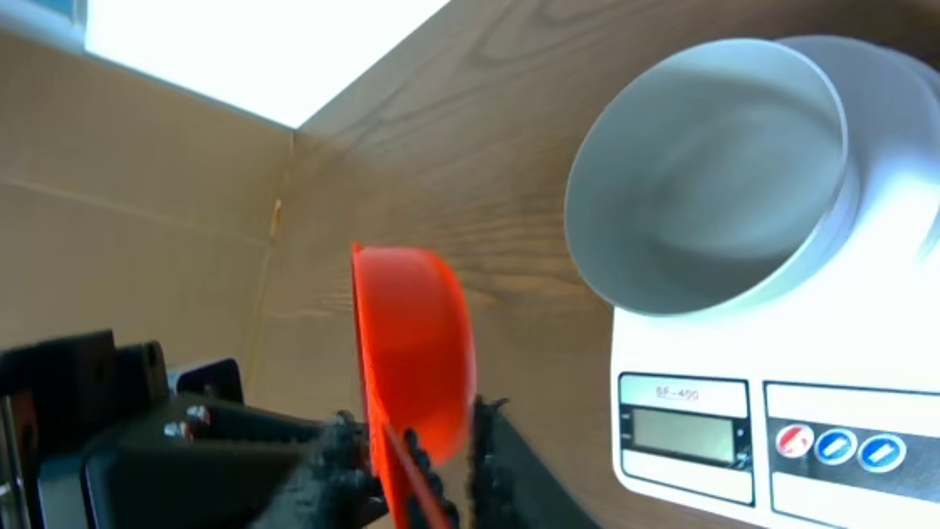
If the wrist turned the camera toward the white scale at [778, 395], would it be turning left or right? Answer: right
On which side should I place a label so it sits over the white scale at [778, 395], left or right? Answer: right
